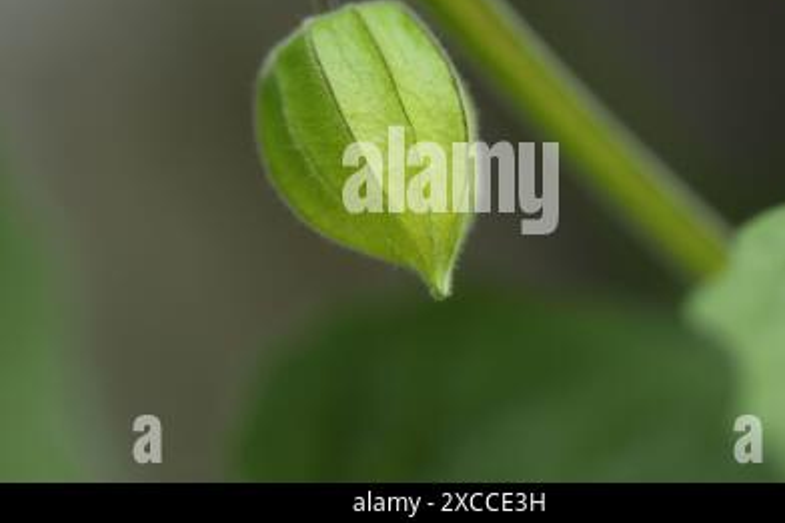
1. check: width of the cape gooseberry pod at pixel (371, 137) < 4cm? True or false?
true
2. Find the distance between the cape gooseberry pod at pixel (371, 137) and the green leaf at pixel (491, 395).
about 11.3cm
3. The cape gooseberry pod at pixel (371, 137), length end to end?
about 3.1cm
4. depth of the cape gooseberry pod at pixel (371, 137)
about 23.5cm
